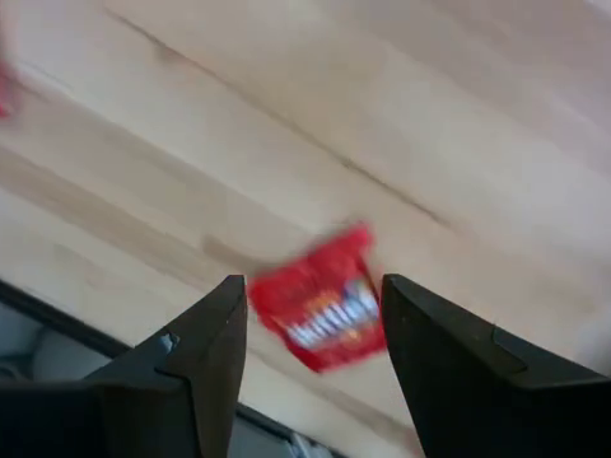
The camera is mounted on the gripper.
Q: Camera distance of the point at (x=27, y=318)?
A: Close to 27.2 centimeters.
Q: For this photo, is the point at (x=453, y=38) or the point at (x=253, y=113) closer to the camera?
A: Going with the point at (x=453, y=38).
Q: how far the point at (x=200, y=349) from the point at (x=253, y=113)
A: My estimate is 13.9 centimeters.
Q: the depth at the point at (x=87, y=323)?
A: That's 27.3 centimeters.
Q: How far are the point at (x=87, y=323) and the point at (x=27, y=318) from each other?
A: It comes to 4.2 centimeters.
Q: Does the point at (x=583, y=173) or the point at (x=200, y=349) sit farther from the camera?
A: The point at (x=583, y=173), I'd say.
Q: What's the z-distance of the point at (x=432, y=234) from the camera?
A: Looks like 19.9 centimeters.
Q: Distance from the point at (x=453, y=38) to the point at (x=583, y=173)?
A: Around 7.7 centimeters, point to point.
